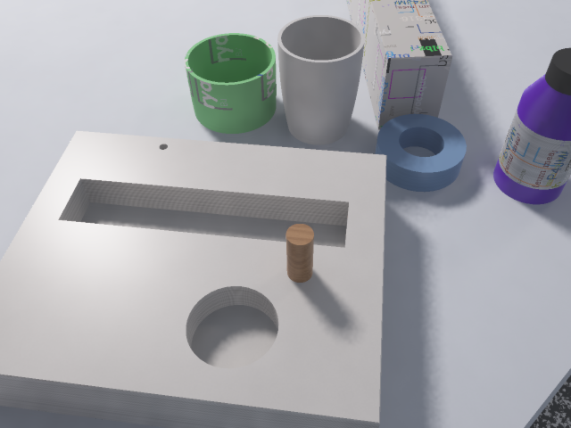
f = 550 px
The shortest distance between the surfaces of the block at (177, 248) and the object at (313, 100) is 1.8 inches.
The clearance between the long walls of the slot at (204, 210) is 1.3 inches.
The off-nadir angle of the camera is 41 deg.
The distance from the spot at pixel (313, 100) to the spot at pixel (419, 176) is 3.5 inches.
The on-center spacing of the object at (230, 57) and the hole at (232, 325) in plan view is 8.9 inches.
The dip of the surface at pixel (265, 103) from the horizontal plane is 88 deg.
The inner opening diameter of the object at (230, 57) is 2.5 inches.
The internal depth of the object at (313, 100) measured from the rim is 2.9 inches.
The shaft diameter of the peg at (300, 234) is 0.5 inches.
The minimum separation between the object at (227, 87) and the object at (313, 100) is 0.3 inches.
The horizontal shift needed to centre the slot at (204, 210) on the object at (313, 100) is 5.7 inches.
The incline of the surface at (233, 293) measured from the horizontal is 90 deg.
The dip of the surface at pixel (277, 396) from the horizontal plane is 0 deg.
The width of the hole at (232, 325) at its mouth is 1.8 inches.
